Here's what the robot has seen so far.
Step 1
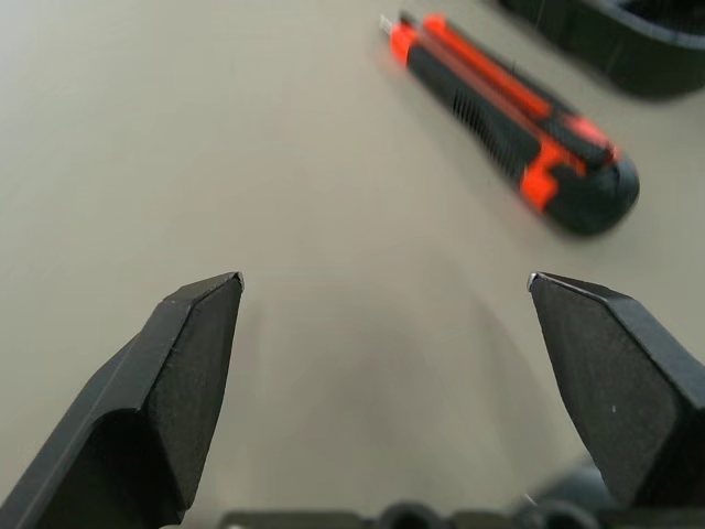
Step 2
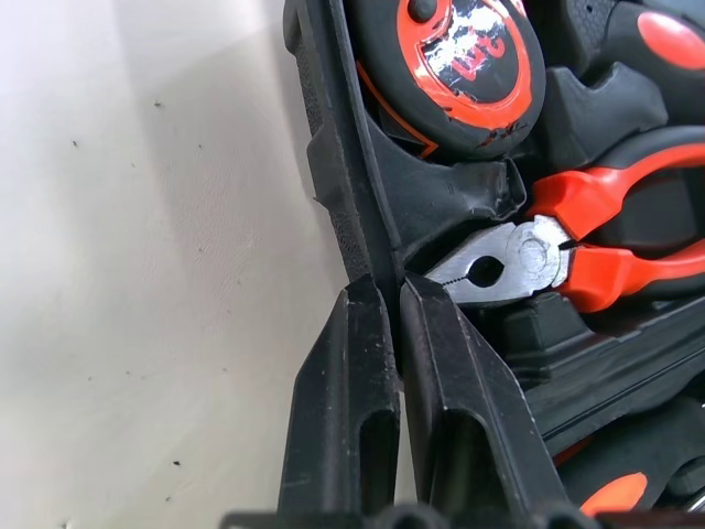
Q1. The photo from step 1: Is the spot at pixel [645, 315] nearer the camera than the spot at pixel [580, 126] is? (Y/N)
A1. Y.

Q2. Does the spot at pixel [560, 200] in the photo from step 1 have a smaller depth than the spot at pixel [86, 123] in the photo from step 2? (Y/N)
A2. N.

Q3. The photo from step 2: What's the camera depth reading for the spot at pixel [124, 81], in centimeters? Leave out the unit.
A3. 10.8

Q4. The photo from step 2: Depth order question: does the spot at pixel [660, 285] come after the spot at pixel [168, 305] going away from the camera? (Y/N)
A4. Y.

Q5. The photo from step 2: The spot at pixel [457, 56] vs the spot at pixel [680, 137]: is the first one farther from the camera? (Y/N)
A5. N.

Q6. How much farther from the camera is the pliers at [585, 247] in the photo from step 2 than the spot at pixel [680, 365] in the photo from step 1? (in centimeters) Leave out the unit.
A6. 5.6

